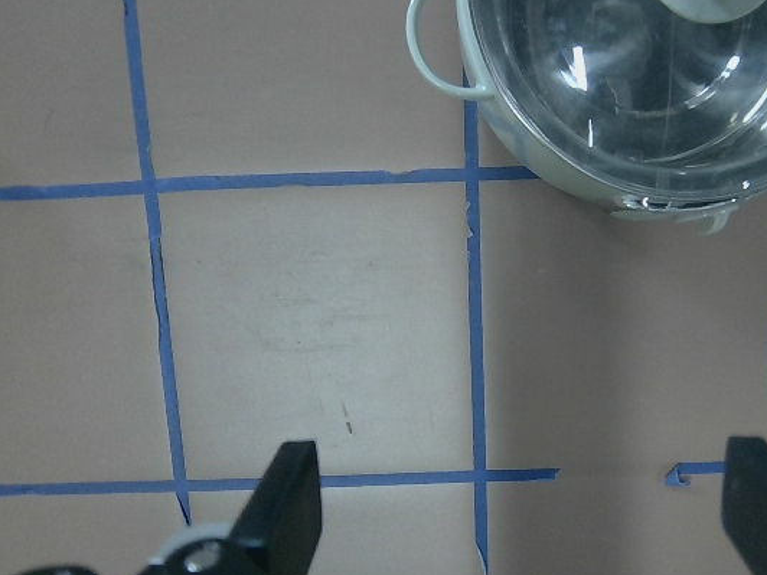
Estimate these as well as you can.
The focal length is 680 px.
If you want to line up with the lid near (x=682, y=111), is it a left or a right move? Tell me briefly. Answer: The lid near (x=682, y=111) lies to the gripper's right.
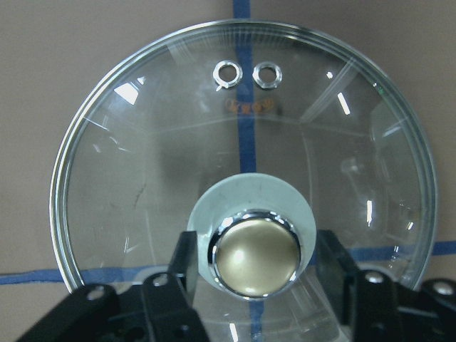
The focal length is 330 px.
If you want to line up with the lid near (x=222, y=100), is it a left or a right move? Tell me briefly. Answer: The lid near (x=222, y=100) lies to the gripper's left.
